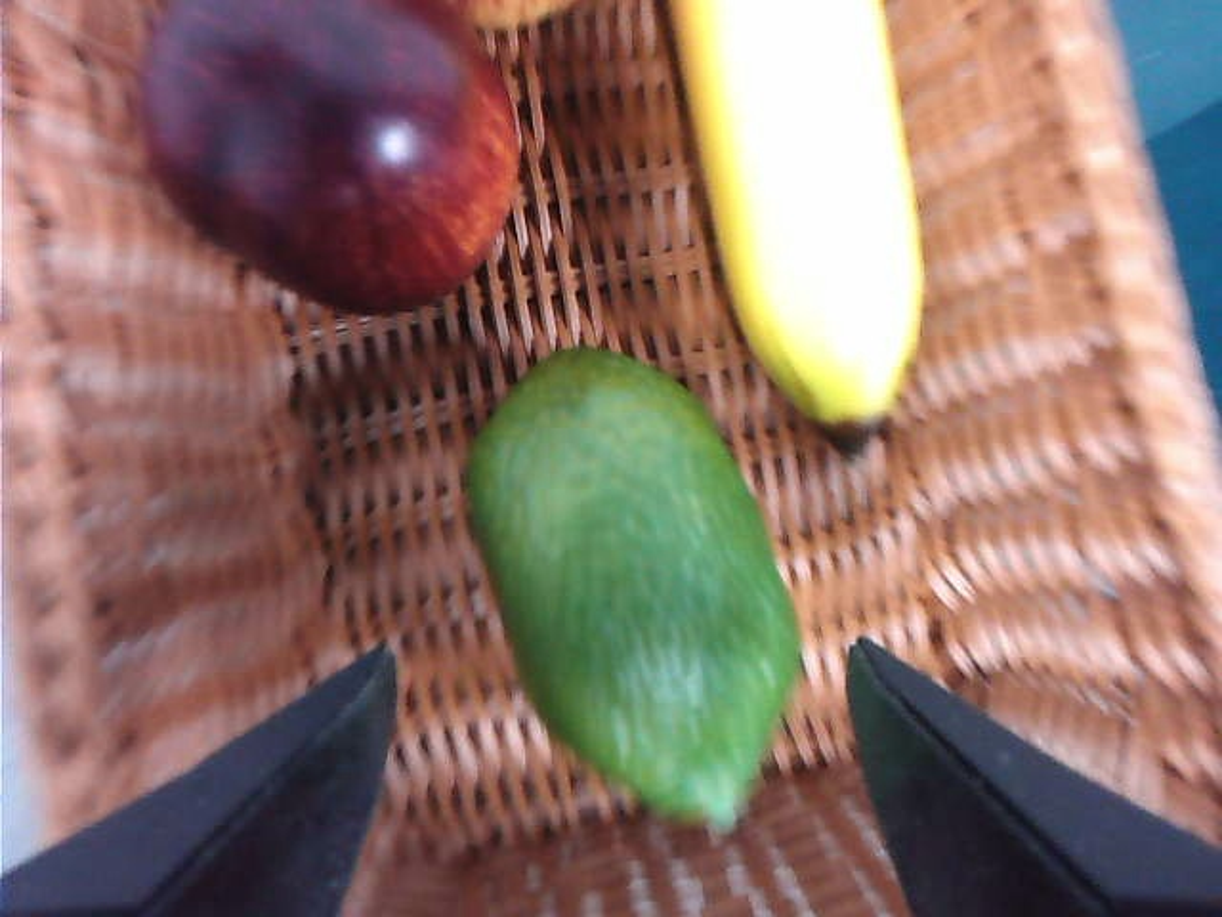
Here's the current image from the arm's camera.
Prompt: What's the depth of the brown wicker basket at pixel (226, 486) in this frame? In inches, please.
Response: Roughly 6.7 inches.

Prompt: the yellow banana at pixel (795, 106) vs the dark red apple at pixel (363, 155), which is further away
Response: It's the yellow banana.

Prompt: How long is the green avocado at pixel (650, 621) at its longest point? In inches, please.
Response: Maybe 3.4 inches.

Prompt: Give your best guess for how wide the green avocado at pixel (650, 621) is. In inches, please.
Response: Close to 1.9 inches.

